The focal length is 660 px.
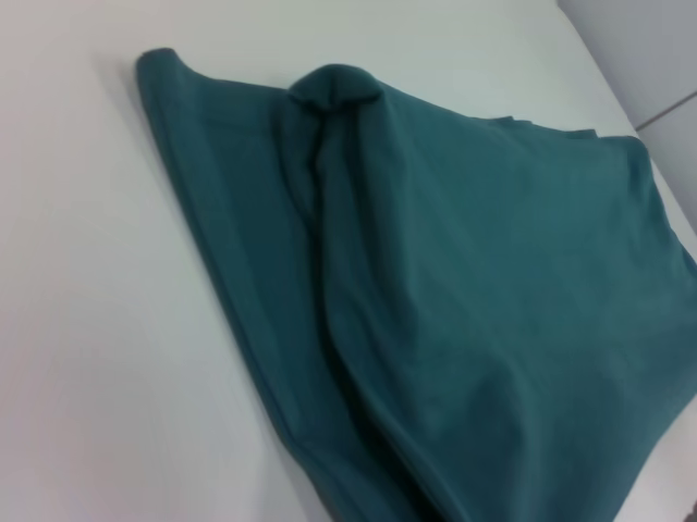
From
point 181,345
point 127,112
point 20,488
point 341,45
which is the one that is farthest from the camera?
point 341,45

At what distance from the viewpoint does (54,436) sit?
163 mm

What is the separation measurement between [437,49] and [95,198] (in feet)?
1.147

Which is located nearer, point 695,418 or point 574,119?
point 695,418

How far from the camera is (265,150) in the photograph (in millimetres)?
272

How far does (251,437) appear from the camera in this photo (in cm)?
20.5

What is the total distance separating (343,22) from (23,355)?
0.963ft

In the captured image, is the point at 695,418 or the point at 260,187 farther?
the point at 695,418

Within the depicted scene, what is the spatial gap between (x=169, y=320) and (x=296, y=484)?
6.5 cm

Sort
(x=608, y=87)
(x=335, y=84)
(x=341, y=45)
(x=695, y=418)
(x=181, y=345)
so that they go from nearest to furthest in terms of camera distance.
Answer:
1. (x=181, y=345)
2. (x=335, y=84)
3. (x=341, y=45)
4. (x=695, y=418)
5. (x=608, y=87)

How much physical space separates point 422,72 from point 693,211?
0.625 metres

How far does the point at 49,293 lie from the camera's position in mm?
180

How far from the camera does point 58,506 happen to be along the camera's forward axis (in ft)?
0.512

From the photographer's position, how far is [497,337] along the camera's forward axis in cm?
31.7

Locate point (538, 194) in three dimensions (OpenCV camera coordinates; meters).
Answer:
(0.131, -0.048, 0.445)

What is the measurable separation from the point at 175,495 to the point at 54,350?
0.050m

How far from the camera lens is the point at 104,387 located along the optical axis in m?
0.178

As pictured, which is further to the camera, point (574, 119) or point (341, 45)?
point (574, 119)

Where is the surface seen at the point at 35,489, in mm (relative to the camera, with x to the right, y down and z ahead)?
(-70, 52, 154)

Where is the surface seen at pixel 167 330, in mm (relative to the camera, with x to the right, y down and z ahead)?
(-53, 20, 201)

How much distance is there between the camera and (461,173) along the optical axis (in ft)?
1.241

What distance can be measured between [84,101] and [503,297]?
225 millimetres

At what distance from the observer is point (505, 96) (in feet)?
1.839
